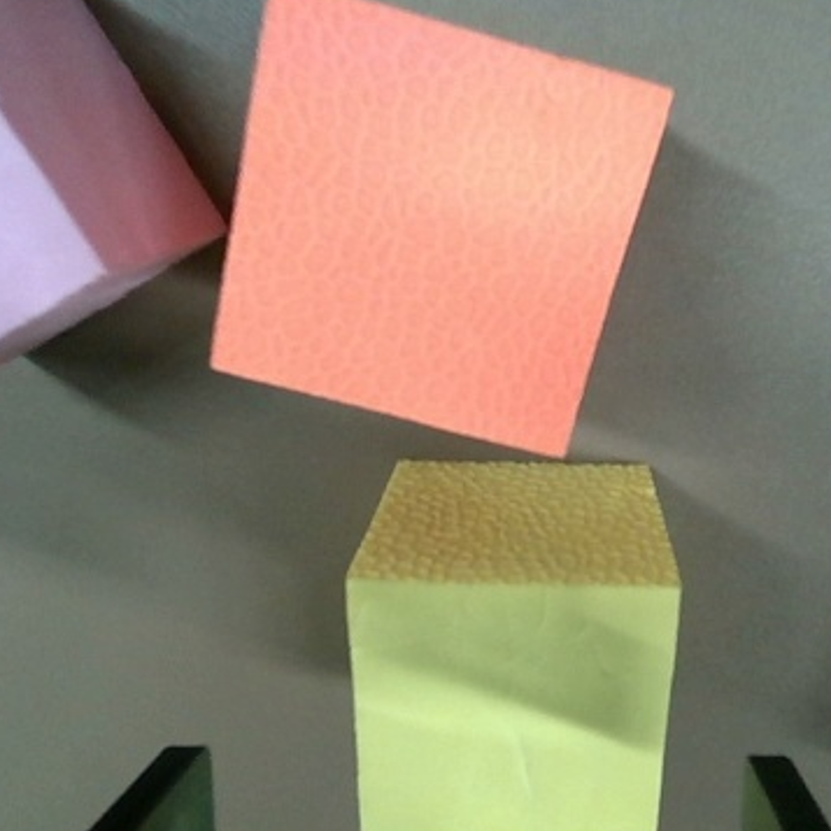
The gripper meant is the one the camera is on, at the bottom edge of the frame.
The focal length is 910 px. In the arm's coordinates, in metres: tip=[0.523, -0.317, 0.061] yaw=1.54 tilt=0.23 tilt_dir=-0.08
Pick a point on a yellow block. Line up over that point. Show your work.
Yellow block: pixel (515, 694)
Spot straight below the gripper: (482, 770)
Gap right in the image ≈ 0.007 m
Gap up in the image ≈ 0.016 m
Image right, in the arm's axes = (cos(yaw), sin(yaw)) = (cos(1.54), sin(1.54)) = (0.031, 1.000)
Image up, in the arm's axes = (-sin(yaw), cos(yaw)) = (-1.000, 0.031)
Move = gap right * image right + gap up * image up = 0.007 * (0.031, 1.000) + 0.016 * (-1.000, 0.031) = (-0.016, 0.007) m
New position = tip + move = (0.523, -0.317) + (-0.016, 0.007) = (0.507, -0.310) m
Length of the move = sqrt((-0.016)^2 + 0.007^2) = 0.017 m
Already lined up (within 0.02 m)? 0.017 < 0.02, so yes
